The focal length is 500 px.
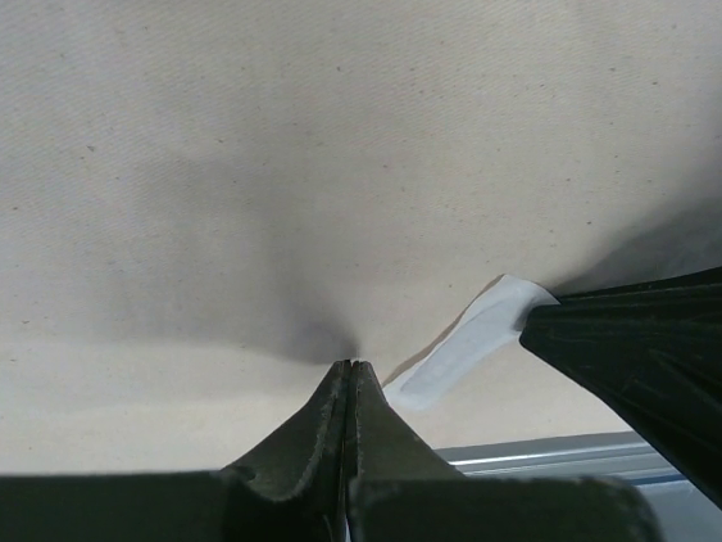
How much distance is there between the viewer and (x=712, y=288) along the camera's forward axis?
112 mm

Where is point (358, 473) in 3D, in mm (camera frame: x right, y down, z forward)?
(0, 28, 69)

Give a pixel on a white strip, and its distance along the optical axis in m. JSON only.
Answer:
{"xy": [457, 344], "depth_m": 0.154}

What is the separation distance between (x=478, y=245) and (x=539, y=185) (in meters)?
0.021

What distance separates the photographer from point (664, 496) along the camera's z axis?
0.337m

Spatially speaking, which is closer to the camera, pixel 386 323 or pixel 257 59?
pixel 257 59

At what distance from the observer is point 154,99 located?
87mm

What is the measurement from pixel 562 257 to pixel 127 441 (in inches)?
6.26

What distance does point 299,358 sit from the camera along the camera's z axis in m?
0.152

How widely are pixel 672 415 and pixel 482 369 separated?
0.061 m

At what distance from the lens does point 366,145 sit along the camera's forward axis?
0.098m

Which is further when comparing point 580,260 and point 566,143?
point 580,260

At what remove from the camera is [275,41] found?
0.267 feet

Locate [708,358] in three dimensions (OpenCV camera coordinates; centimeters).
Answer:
(7.8, 2.0, 10.8)

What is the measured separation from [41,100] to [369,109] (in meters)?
0.055

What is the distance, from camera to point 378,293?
133 millimetres

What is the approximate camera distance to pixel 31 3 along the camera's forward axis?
74mm

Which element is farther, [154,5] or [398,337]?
[398,337]
